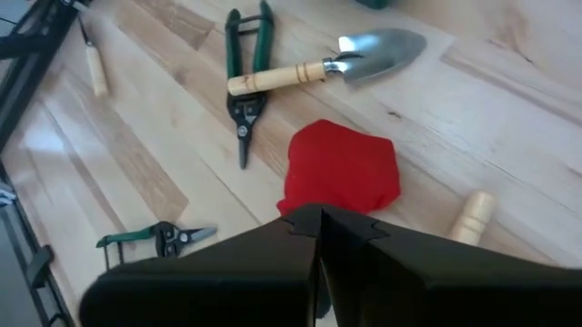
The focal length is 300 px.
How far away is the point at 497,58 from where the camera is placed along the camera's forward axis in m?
0.21

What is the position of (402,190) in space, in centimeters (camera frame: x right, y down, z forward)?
(8.5, 1.9, 22.6)

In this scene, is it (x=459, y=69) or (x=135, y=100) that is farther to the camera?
(x=135, y=100)

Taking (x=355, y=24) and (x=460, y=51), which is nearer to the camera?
(x=460, y=51)

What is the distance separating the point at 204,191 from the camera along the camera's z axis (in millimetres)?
310

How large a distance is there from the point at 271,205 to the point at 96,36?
1.315ft

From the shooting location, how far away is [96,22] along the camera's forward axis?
451 mm

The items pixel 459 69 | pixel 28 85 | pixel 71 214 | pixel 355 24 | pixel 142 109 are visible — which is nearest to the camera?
pixel 459 69

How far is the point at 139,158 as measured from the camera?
36.2 centimetres

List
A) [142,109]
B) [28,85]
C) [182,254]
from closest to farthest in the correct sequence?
[182,254] → [142,109] → [28,85]

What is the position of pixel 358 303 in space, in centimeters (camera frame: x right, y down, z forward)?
(1.6, 3.3, 6.9)

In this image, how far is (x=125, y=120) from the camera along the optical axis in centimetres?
38.4

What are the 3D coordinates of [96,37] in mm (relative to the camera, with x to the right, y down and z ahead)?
(-295, -194, 445)

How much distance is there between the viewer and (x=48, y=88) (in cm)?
48.4

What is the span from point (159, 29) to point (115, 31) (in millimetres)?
97

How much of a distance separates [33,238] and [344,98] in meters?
0.50

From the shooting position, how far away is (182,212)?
319mm

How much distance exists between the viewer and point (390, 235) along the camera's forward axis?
0.215ft

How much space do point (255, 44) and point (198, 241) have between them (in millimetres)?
207

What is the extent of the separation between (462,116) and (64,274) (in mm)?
501

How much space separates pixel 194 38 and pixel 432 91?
274 mm

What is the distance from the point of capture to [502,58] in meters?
0.21

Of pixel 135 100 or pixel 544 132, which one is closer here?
pixel 544 132
